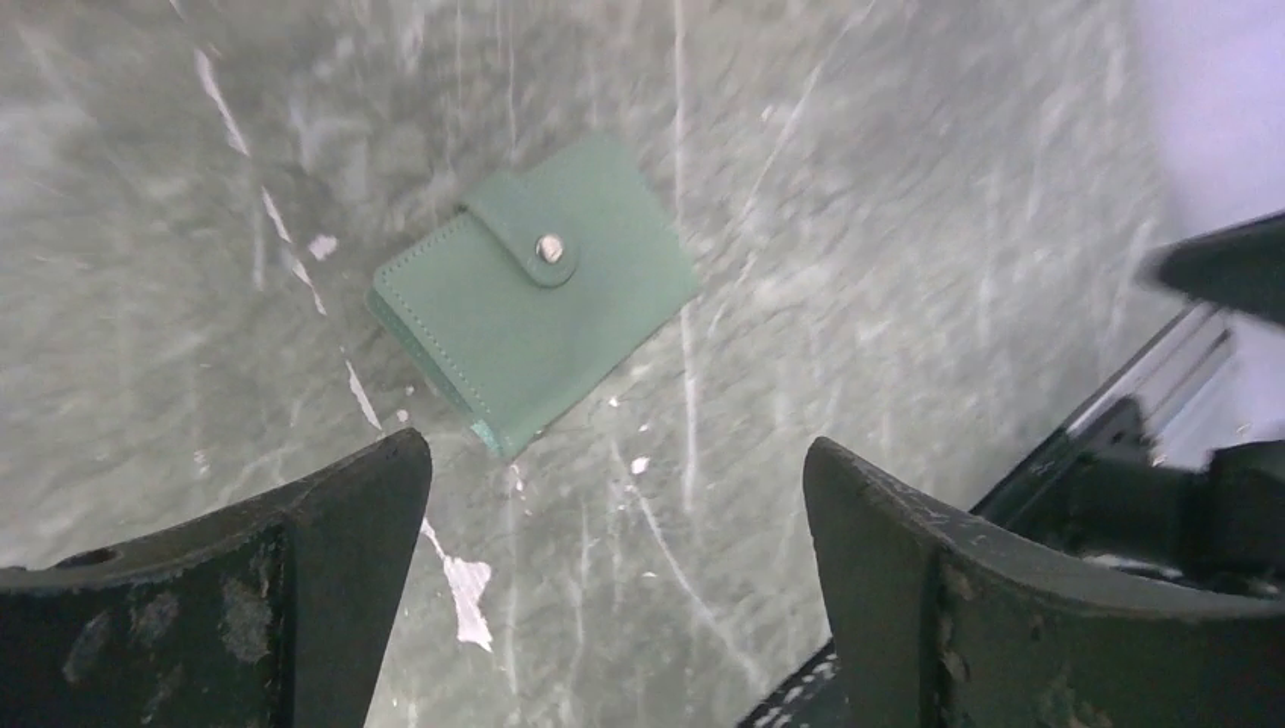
- How wide should I open the fingers to get around the sage-green card holder at pixel (541, 284)? Answer in millimeters.
- Approximately 82 mm.
- Could you estimate how far the sage-green card holder at pixel (541, 284) is from the camera? Answer in millimeters.
- Approximately 241 mm.
